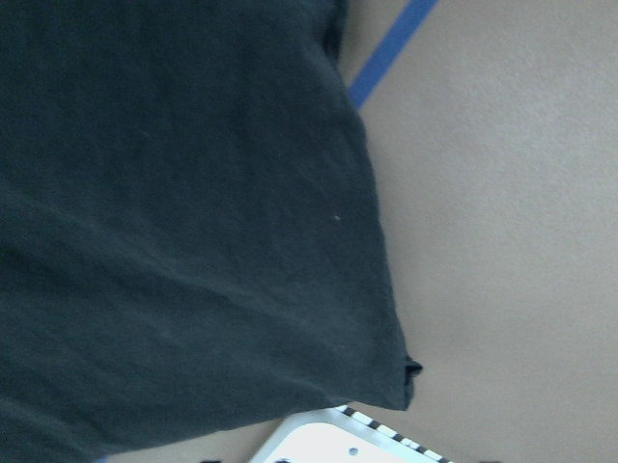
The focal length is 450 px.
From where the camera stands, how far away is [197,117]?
0.194m

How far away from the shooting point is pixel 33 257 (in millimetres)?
216

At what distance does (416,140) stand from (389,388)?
0.443ft

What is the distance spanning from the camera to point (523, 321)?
25.6cm

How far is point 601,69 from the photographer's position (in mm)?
209

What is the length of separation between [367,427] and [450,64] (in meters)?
0.217

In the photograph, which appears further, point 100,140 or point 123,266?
point 123,266

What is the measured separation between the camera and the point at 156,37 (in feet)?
0.605

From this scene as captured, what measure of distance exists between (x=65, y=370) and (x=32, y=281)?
0.183 feet

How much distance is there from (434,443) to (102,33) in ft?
0.954

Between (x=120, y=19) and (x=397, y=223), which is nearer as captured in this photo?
(x=120, y=19)

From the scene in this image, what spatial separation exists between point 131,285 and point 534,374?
9.37 inches

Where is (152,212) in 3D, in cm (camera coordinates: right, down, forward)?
(-7.4, -0.8, 20.8)

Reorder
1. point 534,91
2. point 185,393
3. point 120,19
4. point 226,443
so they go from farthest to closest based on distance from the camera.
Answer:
point 226,443 → point 185,393 → point 534,91 → point 120,19

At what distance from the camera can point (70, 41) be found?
18.3cm

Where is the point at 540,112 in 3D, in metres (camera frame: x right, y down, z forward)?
(0.110, -0.057, 0.214)

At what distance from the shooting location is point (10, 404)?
0.806 ft

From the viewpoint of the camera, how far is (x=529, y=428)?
0.939ft

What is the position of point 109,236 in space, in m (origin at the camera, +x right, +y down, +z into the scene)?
(-0.095, 0.003, 0.212)

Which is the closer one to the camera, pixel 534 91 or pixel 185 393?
pixel 534 91

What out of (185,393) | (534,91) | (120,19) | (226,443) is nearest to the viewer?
(120,19)

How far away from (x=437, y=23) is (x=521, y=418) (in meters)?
0.240

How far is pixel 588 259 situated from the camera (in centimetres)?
24.5
